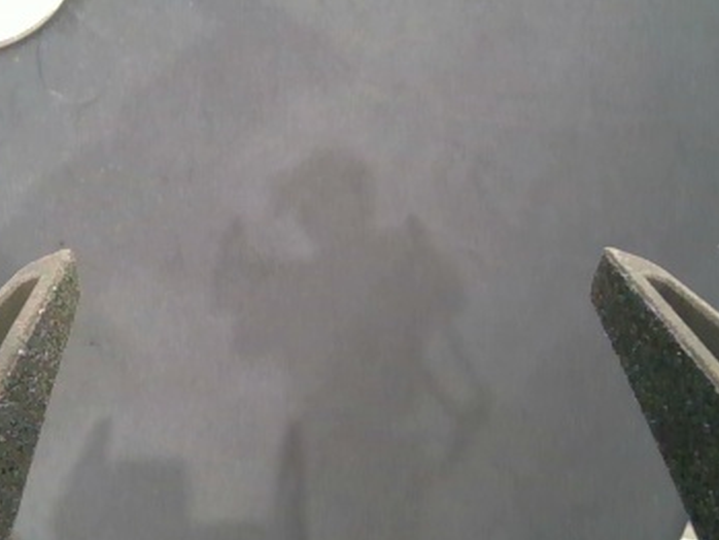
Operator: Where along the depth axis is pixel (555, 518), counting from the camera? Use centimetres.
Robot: ~41.0 centimeters
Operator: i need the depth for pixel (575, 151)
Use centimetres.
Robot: ~47.1 centimeters
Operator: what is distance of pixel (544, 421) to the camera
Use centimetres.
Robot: ~42.2 centimeters
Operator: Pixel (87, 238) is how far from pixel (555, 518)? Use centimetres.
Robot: ~32.0 centimeters
